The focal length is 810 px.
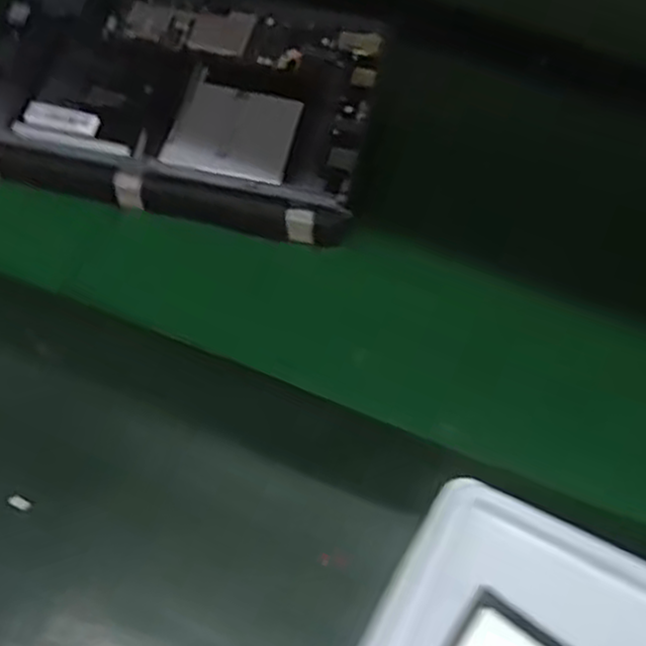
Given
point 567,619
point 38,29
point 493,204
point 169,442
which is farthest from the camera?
point 493,204

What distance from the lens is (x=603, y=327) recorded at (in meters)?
0.57

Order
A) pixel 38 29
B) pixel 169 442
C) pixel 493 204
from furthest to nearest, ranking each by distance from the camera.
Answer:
pixel 493 204 → pixel 38 29 → pixel 169 442

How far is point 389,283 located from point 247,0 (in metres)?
0.22

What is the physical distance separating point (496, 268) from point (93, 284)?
11.11 inches

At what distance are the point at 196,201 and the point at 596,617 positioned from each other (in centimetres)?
30.2

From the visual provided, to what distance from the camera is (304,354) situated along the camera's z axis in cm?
56.2

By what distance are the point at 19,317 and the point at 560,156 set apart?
376 millimetres

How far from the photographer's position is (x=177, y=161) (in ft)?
1.56

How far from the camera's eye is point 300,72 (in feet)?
1.71

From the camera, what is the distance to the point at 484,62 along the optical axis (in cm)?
55.7

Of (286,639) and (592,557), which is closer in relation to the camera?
(592,557)

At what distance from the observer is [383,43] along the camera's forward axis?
1.773ft

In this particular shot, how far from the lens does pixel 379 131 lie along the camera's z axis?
56.0cm

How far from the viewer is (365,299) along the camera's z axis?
1.874 feet

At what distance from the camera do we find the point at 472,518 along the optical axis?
357mm

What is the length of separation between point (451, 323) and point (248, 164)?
195 millimetres

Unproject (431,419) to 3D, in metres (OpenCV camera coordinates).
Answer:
(0.077, 0.069, 0.583)

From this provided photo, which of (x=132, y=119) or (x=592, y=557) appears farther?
(x=132, y=119)

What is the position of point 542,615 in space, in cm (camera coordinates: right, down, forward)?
(9.4, 12.5, 35.0)

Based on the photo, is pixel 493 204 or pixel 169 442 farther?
pixel 493 204

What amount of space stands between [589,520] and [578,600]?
209 mm

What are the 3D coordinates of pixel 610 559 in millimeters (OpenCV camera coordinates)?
(131, 108, 374)
